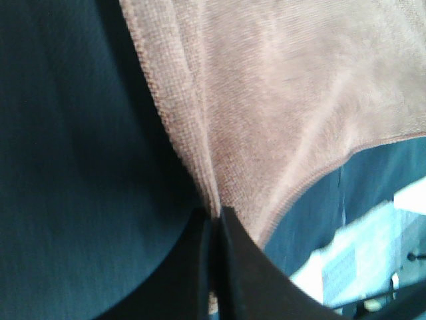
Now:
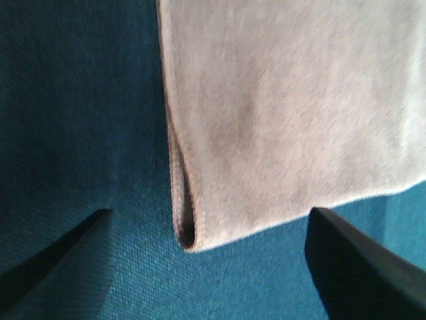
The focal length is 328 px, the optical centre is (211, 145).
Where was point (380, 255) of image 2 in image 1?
on the gripper
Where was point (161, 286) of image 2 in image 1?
out of view
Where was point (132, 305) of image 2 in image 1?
out of view
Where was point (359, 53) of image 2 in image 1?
out of view
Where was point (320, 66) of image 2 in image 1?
out of view
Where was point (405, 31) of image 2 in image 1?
out of view
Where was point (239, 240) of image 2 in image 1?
out of view
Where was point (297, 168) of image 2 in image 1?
out of view
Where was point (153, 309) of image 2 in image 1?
out of view
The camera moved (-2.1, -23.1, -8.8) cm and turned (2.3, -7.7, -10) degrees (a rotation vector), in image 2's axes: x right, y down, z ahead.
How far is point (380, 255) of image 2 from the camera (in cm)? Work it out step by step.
In image 1: it moves with the camera, so can't triangulate
Estimated depth ~ 8.6 cm
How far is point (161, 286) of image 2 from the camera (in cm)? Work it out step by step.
In image 1: out of view, so can't triangulate
Estimated depth ~ 16.7 cm
